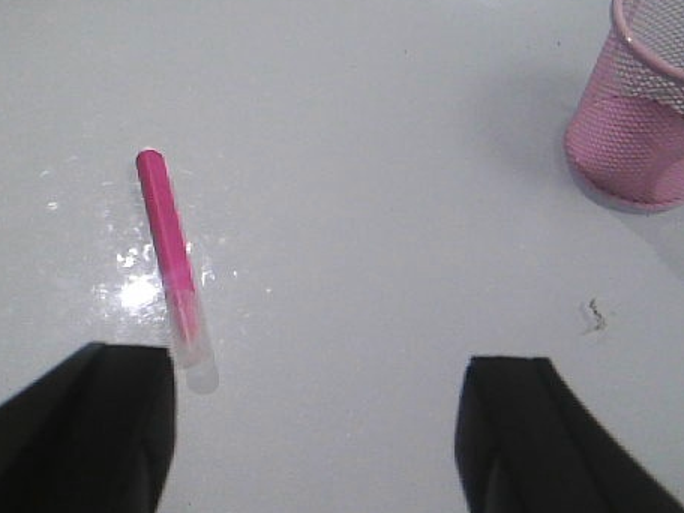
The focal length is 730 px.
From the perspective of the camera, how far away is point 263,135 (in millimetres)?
436

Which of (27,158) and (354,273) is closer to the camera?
(354,273)

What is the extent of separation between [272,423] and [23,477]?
0.887ft

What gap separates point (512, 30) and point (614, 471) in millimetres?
441

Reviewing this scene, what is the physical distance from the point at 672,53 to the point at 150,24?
32.0 centimetres

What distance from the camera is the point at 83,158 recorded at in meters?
0.42

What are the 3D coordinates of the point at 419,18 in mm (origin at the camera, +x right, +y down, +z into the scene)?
(52, -159, 491)

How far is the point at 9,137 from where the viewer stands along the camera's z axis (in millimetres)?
432

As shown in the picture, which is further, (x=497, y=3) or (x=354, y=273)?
(x=497, y=3)

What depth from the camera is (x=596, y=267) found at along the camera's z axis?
393 millimetres

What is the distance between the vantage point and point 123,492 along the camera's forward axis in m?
0.09

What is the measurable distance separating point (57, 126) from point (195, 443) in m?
0.22

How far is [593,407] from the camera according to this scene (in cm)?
35.4

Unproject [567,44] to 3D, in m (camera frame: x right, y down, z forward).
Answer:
(0.146, -0.138, 0.479)

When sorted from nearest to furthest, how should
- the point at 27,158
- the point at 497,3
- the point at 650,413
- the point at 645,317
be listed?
the point at 650,413
the point at 645,317
the point at 27,158
the point at 497,3

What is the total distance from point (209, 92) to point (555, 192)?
0.22 meters

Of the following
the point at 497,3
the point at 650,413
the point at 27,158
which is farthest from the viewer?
the point at 497,3

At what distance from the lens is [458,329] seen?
37.3cm

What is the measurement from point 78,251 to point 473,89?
0.25 m

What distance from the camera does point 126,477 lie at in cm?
8.6

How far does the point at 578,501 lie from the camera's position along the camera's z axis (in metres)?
0.08

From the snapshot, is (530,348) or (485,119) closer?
(530,348)

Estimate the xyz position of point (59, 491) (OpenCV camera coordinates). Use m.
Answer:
(-0.032, 0.026, 0.083)
